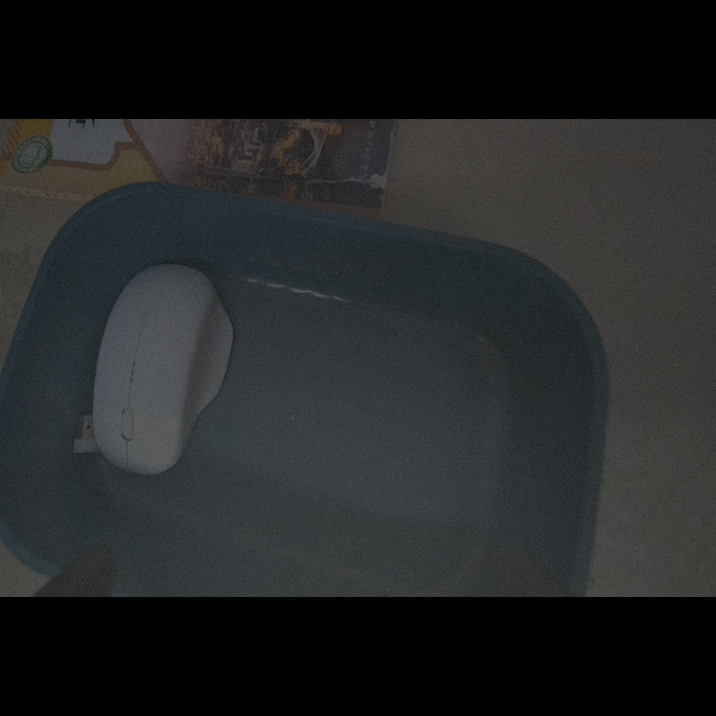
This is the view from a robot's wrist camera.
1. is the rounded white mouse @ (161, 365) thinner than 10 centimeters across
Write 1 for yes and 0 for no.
1
